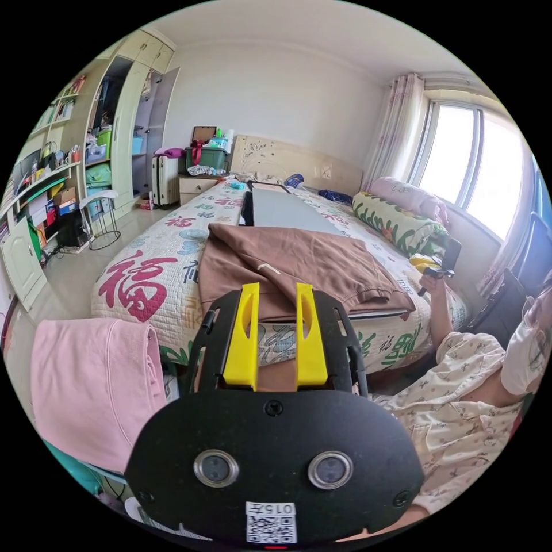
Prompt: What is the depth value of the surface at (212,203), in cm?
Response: roughly 92 cm

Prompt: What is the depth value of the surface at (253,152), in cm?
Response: roughly 207 cm

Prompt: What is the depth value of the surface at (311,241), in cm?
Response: roughly 58 cm

